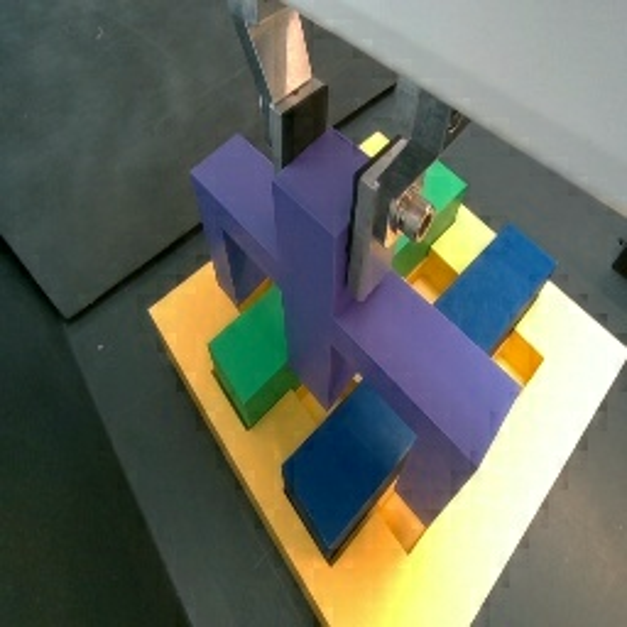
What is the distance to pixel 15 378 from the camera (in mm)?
224

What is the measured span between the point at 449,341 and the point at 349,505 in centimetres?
7.9

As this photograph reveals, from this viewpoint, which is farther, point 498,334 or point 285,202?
point 498,334

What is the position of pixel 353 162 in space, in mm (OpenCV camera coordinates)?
(17, -40, 135)

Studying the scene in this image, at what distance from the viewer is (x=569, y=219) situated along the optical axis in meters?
0.377

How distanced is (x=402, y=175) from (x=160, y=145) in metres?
0.292

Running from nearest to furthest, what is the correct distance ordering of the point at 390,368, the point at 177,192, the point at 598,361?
the point at 390,368
the point at 598,361
the point at 177,192

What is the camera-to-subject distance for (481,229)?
0.296 metres

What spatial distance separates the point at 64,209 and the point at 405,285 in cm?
28.8

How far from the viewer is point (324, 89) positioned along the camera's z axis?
0.133m

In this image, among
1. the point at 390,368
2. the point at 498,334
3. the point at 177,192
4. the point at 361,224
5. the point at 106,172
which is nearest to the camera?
the point at 361,224

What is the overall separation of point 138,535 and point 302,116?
0.217 metres

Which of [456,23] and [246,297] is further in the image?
[246,297]

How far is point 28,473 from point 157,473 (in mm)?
89

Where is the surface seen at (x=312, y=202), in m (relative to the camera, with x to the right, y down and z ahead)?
(0.002, -0.028, 0.127)

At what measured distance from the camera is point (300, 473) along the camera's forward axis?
0.616ft

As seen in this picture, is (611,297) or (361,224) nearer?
(361,224)

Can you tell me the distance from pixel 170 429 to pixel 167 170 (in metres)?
0.175

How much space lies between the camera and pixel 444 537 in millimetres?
201

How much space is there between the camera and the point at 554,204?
0.386 metres

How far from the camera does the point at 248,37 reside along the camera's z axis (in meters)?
0.117

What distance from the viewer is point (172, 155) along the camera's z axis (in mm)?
345

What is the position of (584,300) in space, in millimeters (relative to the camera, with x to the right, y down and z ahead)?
(245, -11, 334)
